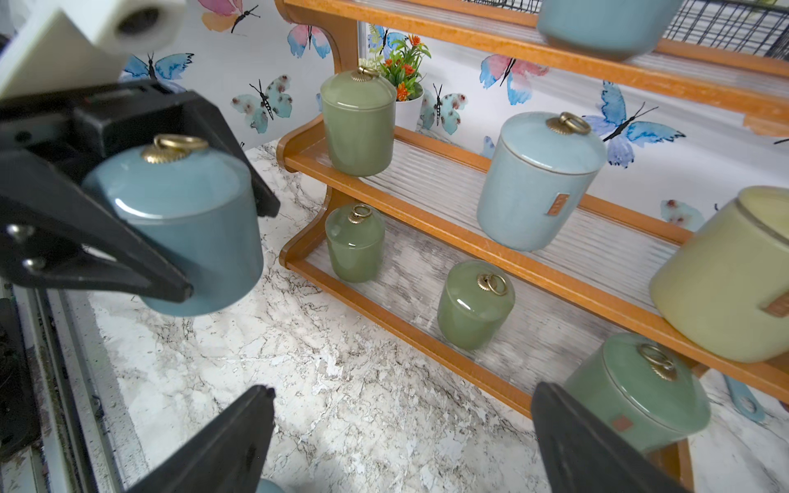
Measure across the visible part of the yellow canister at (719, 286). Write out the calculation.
Actual span: about 9.3 cm
Opposite edges: (719, 210), (719, 355)
Apparent span = 355 - 210 = 145 px
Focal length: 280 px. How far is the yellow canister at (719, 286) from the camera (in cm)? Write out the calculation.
Depth = focal length * actual span / apparent span = 280 * 9.3 / 145 = 18.0 cm
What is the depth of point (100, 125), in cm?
12.3
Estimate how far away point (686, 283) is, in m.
0.197
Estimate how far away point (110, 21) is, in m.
0.097
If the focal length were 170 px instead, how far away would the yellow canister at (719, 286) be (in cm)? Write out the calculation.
Depth = focal length * actual span / apparent span = 170 * 9.3 / 145 = 10.9 cm
